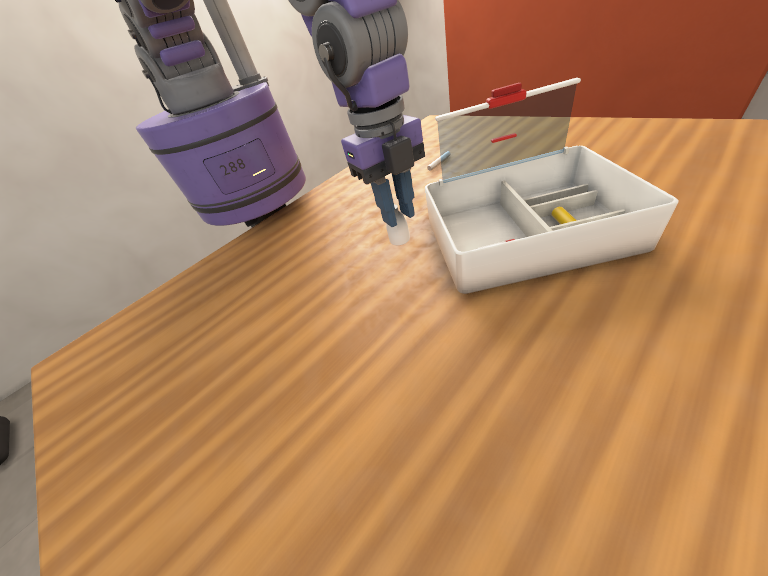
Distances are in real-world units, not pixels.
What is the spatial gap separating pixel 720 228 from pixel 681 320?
24.1cm

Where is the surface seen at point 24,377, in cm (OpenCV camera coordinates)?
(-212.2, 52.8, 176.7)

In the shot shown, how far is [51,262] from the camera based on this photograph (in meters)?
1.680

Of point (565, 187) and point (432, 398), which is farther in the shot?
point (565, 187)

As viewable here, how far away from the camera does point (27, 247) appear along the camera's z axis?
159.6cm

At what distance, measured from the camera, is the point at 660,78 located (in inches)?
58.65

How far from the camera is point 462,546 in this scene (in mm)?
300

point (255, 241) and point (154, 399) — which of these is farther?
point (255, 241)

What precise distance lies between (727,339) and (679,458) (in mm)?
188

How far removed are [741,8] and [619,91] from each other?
0.445 meters

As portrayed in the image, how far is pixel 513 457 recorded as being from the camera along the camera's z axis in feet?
1.128

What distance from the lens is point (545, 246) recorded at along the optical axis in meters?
0.473

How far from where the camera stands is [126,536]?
37.5 centimetres

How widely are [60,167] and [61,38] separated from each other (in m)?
0.602

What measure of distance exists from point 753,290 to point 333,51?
631 mm

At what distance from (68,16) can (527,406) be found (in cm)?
246.2

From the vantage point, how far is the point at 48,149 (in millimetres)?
1530

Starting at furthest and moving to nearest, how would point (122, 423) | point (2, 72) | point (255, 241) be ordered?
point (2, 72) → point (255, 241) → point (122, 423)

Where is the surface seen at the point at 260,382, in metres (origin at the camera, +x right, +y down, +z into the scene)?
(-0.205, 0.157, 0.496)

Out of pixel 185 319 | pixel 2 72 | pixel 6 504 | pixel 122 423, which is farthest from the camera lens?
pixel 2 72

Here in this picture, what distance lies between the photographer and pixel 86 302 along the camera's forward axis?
185.1cm

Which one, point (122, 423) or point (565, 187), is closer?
point (122, 423)

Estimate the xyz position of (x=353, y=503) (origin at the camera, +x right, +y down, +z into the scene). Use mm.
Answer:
(-35, 249, 346)
